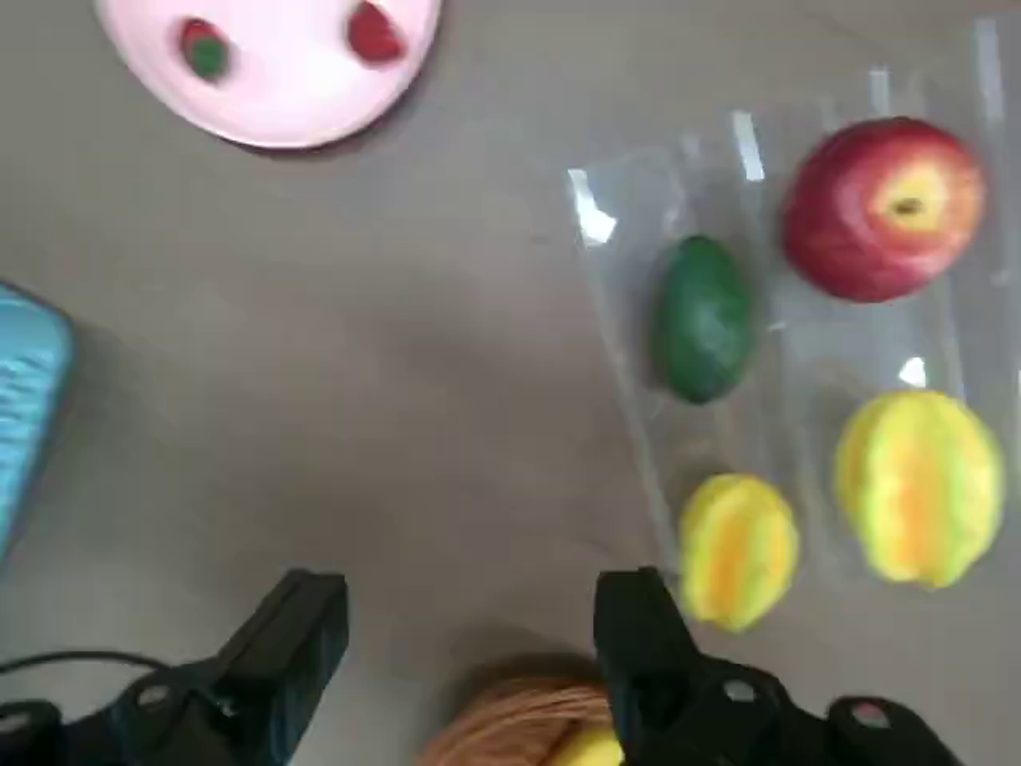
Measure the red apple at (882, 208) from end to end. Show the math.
Physical size ≈ 7.6 cm
Edges: (819, 145), (943, 269)
Size in pixels = √((943 − 819)² + (269 − 145)²) = 175 px
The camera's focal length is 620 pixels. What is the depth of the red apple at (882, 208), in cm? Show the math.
Depth = focal length × physical size ÷ size in pixels = 620 × 7.6 ÷ 175 = 26.9 cm
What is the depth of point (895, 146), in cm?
25.4
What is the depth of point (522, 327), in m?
0.43
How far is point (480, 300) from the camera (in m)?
0.42
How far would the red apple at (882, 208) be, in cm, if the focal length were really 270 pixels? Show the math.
Depth = focal length × physical size ÷ size in pixels = 270 × 7.6 ÷ 175 = 11.7 cm
